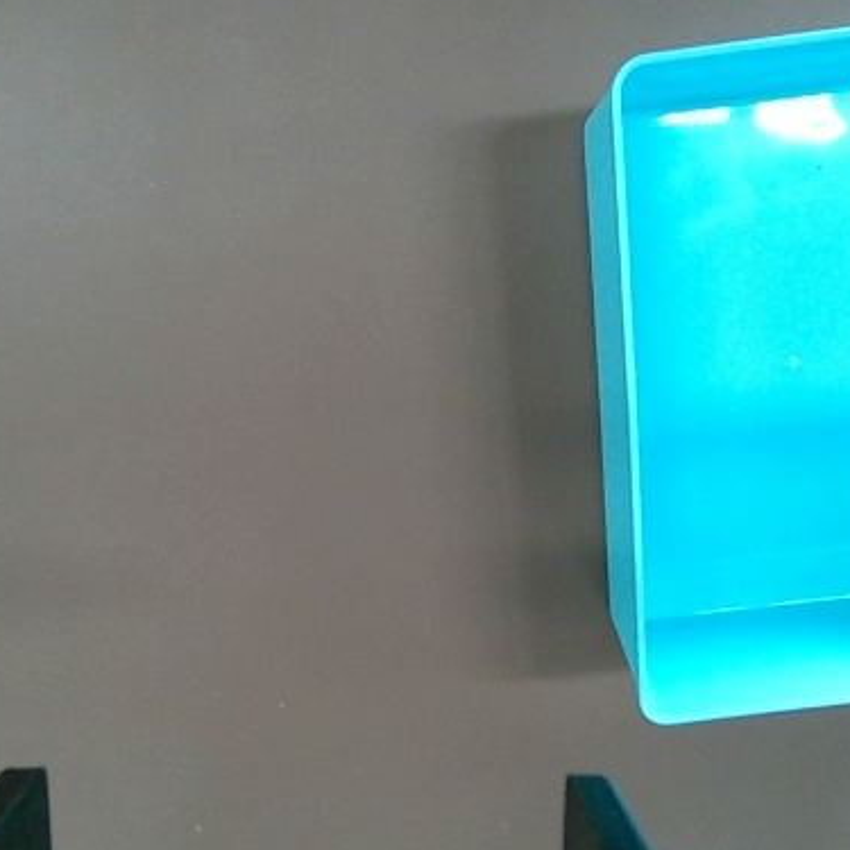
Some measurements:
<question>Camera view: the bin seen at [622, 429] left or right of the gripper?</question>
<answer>right</answer>
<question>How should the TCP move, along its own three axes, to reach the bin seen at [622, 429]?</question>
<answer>13.8 cm to the right / 5.0 cm up / 28.0 cm forward</answer>
